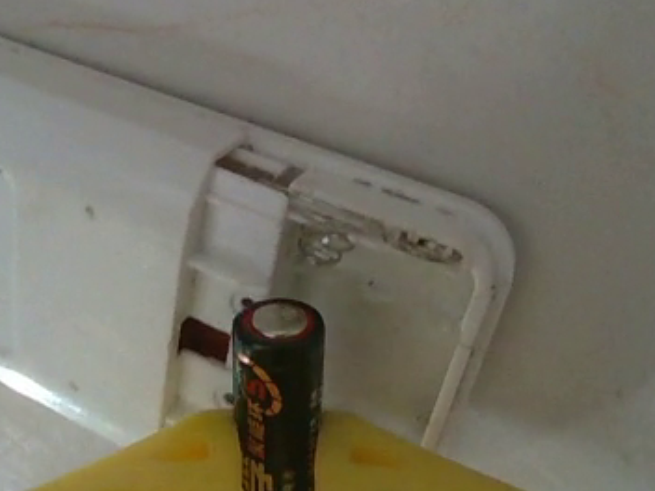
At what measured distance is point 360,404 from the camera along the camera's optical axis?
98 millimetres

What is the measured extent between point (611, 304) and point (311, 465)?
4.0cm

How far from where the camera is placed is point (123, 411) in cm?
10.4

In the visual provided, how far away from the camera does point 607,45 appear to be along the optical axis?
0.079m

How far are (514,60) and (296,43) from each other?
2.7cm

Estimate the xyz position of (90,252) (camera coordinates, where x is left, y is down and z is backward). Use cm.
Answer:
(3.1, 0.1, -9.4)

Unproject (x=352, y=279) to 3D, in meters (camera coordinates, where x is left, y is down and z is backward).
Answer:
(-0.003, 0.004, -0.090)

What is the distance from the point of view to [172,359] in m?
0.097

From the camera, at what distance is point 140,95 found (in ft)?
0.321

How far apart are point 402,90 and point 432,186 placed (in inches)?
0.50

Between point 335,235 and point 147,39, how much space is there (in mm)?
39

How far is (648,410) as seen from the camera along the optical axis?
0.309 ft

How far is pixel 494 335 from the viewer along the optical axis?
0.319 ft

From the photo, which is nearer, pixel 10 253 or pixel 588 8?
pixel 588 8

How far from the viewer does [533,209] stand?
3.51 inches

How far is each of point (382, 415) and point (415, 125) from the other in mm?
38

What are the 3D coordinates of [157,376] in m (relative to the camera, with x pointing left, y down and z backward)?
(0.023, 0.018, -0.099)

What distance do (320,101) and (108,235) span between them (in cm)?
3.2

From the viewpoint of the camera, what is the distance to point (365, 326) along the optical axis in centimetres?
9.3

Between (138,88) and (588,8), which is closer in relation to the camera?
(588,8)
